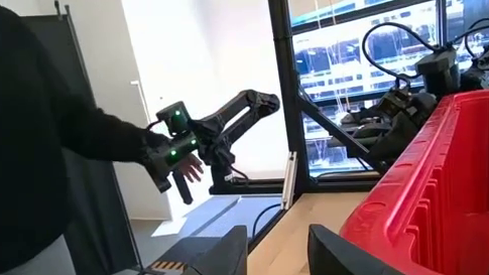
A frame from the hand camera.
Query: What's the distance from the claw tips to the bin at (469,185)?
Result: 42.5cm
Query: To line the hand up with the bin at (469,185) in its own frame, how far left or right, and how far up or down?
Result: right by 27.9cm, down by 9.9cm
